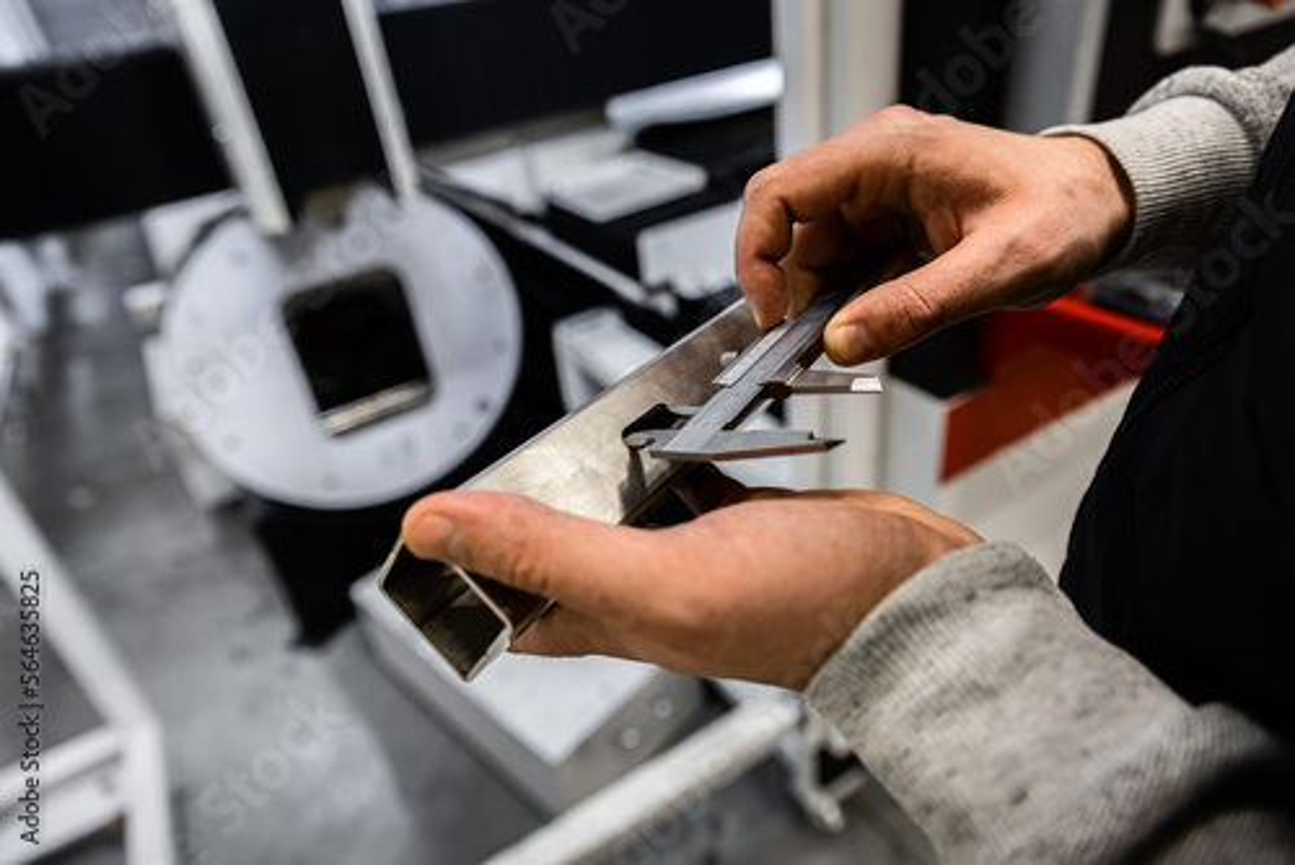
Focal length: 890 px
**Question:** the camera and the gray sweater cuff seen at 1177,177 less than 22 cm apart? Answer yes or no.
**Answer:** No

